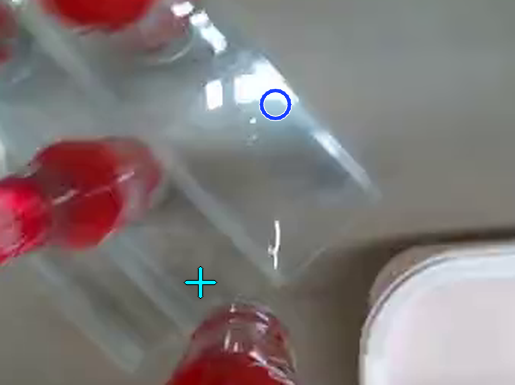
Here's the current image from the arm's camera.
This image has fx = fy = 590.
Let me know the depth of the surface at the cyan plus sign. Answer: 48.5 centimetres
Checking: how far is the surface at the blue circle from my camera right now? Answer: 46.7 centimetres
